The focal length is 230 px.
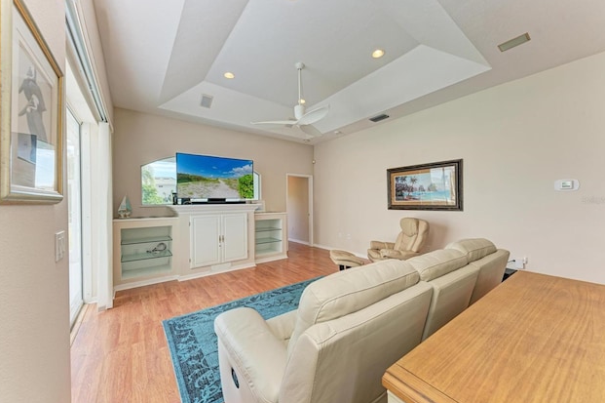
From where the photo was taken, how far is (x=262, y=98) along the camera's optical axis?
170 inches

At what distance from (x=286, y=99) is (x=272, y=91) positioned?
38cm

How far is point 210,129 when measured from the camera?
15.5 feet

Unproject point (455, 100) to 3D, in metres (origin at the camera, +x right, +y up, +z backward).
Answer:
(2.50, 1.65, -3.70)

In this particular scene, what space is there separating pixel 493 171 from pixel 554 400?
12.1 ft

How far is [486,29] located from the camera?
228 centimetres

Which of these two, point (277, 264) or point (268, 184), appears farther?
point (268, 184)

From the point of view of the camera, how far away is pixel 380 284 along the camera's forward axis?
96 cm

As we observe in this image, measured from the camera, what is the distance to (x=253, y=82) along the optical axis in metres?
3.74

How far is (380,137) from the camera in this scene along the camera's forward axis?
15.8 ft

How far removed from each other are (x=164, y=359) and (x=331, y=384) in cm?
183

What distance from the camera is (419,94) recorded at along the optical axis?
349cm

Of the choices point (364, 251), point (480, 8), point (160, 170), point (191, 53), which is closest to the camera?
point (480, 8)

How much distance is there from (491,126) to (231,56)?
3.84 m

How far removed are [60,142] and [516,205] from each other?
181 inches

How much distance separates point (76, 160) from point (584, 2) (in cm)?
539

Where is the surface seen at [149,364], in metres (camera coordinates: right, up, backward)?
(-1.23, -1.31, -1.88)

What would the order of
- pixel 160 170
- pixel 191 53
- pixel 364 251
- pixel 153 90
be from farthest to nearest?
pixel 364 251 → pixel 160 170 → pixel 153 90 → pixel 191 53

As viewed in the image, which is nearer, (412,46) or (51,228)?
(51,228)

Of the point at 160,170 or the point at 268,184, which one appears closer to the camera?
the point at 160,170

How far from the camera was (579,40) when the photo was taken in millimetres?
2338

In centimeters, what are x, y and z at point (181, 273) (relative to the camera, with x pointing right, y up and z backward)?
(-200, -120, -386)

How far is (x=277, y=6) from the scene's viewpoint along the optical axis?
227 centimetres
